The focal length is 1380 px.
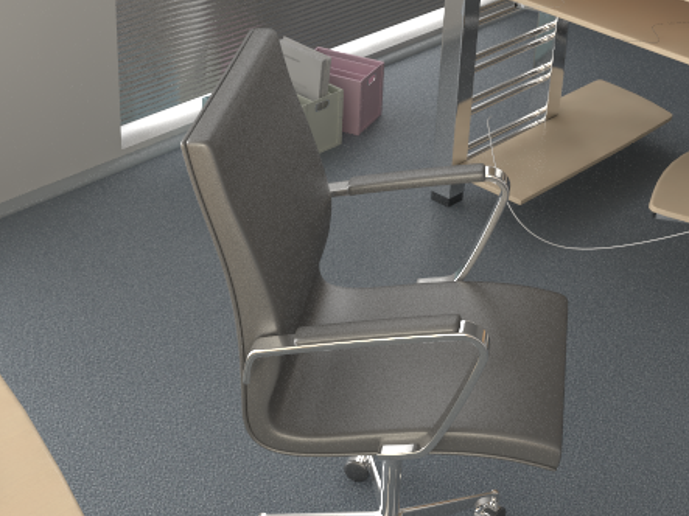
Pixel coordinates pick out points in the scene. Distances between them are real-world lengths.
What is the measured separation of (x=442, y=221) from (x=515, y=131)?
46 cm

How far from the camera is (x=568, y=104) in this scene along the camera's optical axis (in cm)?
444

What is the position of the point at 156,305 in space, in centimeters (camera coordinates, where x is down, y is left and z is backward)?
(12, 48, -364)

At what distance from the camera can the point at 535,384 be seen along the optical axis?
249 cm

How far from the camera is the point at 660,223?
4081 mm

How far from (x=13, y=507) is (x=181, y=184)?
7.65 feet

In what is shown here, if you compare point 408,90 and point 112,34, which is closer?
point 112,34

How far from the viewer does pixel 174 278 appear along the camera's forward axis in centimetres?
375

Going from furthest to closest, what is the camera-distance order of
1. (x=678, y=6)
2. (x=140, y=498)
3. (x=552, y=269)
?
1. (x=552, y=269)
2. (x=678, y=6)
3. (x=140, y=498)

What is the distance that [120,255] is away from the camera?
151 inches

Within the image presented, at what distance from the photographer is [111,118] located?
4.18 m

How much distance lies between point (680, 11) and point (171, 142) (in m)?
1.66

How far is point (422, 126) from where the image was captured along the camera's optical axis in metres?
4.58

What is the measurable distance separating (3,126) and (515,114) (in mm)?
1716

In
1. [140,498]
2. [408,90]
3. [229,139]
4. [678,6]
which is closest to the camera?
[229,139]

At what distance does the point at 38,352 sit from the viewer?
346 centimetres

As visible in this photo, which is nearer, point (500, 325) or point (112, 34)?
point (500, 325)

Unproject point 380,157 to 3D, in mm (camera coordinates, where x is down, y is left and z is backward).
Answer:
(-319, -114, -4382)

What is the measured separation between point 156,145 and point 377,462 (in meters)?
1.59

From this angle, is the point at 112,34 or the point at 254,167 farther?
the point at 112,34

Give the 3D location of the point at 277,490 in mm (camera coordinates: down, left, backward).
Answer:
(498, 140, -3056)

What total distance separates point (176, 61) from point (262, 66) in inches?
77.8

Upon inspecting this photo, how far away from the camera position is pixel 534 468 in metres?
3.13
